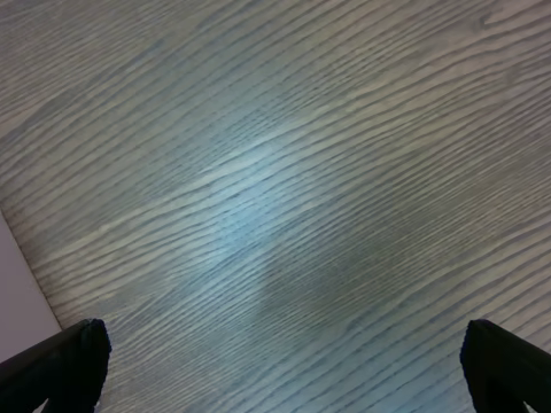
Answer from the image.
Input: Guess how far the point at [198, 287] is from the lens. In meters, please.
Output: It's roughly 0.306 meters from the lens.
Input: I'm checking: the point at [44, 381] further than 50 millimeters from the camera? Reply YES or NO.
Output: YES
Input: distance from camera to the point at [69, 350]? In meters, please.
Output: Somewhere near 0.081 meters.
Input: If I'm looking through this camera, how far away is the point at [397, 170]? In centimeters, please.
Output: About 30.5 centimeters from the camera.
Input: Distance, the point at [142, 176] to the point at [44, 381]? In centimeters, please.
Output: They're about 25.7 centimeters apart.
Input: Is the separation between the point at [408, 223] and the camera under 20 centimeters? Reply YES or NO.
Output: NO
